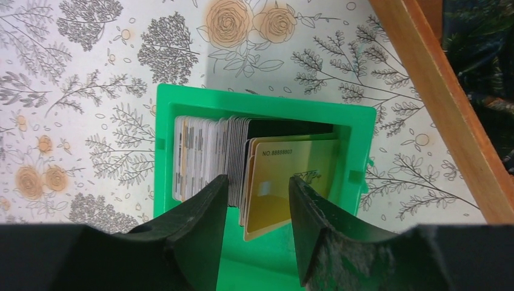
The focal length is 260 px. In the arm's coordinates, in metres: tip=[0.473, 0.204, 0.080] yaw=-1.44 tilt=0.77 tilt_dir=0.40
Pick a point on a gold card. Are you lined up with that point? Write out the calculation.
Gold card: pixel (304, 159)
Going straight down, the gripper lands at: (258, 180)
Gap right in the image ≈ 0.023 m
Gap up in the image ≈ 0.008 m
Image right, in the arm's axes = (cos(yaw), sin(yaw)) = (cos(-1.44), sin(-1.44)) = (0.130, -0.991)
Image up, in the arm's axes = (-sin(yaw), cos(yaw)) = (0.991, 0.130)
Move = gap right · image right + gap up · image up = 0.023 · (0.130, -0.991) + 0.008 · (0.991, 0.130) = (0.011, -0.022) m
Target = tip + move = (0.473, 0.204) + (0.011, -0.022) = (0.484, 0.182) m
Length of the move = √(0.011² + (-0.022)²) = 0.025 m
Lined up (within 0.02 m)? 0.025 ≥ 0.02, so no
